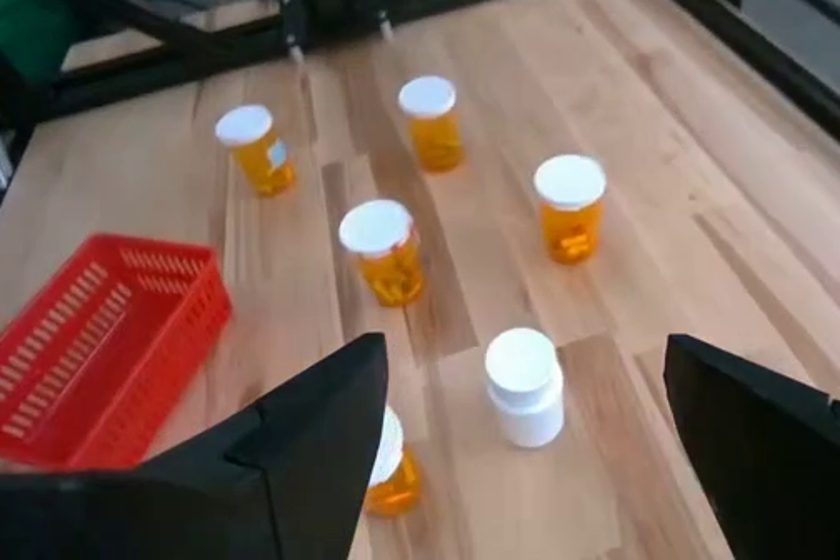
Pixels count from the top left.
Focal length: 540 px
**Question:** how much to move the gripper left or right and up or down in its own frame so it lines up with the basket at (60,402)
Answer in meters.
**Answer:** 0.298 m to the left / 0.162 m down.

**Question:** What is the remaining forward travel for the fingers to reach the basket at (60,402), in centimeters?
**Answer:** 21.0 cm.

